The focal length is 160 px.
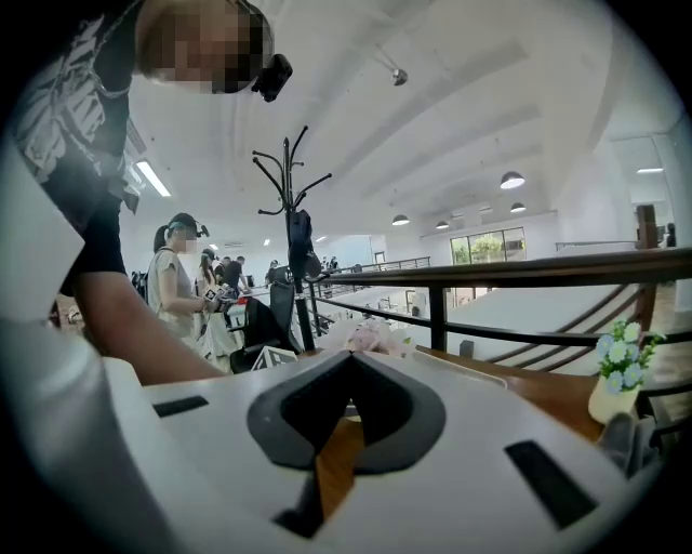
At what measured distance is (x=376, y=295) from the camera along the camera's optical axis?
548.5 centimetres

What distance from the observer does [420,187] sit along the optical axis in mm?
4629

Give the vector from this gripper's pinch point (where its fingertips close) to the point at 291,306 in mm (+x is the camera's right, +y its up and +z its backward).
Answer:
(-431, -222, -1114)

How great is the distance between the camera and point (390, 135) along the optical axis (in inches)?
107.46

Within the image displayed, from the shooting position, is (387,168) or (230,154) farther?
(387,168)

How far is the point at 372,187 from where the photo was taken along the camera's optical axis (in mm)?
4689

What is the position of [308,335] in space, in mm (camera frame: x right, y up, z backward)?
(-171, -283, -679)

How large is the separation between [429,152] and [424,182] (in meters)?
1.271

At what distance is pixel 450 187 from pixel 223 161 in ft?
20.235

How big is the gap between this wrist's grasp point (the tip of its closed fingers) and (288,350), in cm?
129.1

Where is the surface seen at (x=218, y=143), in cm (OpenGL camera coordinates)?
(-226.4, 225.2, -198.1)

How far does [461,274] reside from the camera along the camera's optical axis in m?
0.480

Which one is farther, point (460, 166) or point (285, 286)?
point (460, 166)

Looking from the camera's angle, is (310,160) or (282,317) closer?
(282,317)

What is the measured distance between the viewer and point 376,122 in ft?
7.864

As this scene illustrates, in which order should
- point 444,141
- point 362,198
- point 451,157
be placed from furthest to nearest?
point 362,198, point 451,157, point 444,141

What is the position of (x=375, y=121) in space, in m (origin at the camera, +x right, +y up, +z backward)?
(0.517, 2.762, -2.378)

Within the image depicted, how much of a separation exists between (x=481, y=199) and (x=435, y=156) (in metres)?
2.729

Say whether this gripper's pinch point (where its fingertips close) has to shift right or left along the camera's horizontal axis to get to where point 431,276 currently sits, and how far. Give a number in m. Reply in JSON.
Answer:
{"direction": "right", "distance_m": 0.318}

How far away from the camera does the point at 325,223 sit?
17.710 ft

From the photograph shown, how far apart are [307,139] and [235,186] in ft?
7.187

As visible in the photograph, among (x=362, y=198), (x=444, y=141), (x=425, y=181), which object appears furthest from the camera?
(x=362, y=198)

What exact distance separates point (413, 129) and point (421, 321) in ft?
12.117

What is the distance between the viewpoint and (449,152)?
302.0 centimetres

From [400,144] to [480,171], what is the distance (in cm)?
263.9

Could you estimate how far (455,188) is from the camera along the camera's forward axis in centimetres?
442.5

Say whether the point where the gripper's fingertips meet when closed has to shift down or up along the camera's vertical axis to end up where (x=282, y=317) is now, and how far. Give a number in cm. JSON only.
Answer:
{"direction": "down", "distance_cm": 32.5}
